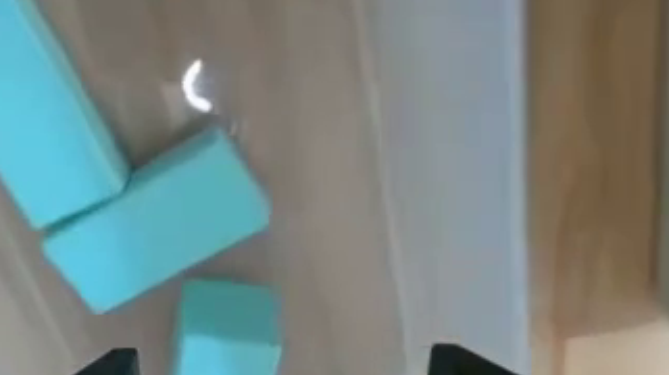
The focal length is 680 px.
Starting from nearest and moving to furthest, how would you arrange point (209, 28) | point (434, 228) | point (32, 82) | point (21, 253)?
1. point (32, 82)
2. point (209, 28)
3. point (21, 253)
4. point (434, 228)

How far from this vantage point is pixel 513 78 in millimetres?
210

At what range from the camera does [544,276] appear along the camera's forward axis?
0.24m

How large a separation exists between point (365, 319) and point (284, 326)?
29 millimetres

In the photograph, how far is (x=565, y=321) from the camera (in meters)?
0.26

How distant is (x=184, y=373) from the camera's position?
0.635 ft

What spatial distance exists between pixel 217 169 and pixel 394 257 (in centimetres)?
7.3

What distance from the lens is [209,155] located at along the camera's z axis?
0.611 feet

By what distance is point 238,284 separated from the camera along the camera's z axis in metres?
0.22

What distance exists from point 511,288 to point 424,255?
3.6cm

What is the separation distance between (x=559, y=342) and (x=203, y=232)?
14.4cm

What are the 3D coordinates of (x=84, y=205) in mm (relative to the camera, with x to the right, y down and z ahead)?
(-70, 5, 183)

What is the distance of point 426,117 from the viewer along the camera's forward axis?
21.1 cm

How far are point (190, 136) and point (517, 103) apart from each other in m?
0.10

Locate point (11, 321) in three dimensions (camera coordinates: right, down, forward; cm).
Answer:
(-11.1, 4.6, 21.7)

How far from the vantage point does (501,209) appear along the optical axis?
230 mm

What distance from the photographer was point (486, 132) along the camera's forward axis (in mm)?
217

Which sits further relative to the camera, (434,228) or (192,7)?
(434,228)

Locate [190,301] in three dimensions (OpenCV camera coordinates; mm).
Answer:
(-45, 35, 205)

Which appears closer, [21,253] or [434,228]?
[21,253]

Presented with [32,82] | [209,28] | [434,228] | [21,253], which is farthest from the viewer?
[434,228]

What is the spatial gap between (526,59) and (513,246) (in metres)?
0.06

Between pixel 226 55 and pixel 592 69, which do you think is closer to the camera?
pixel 226 55
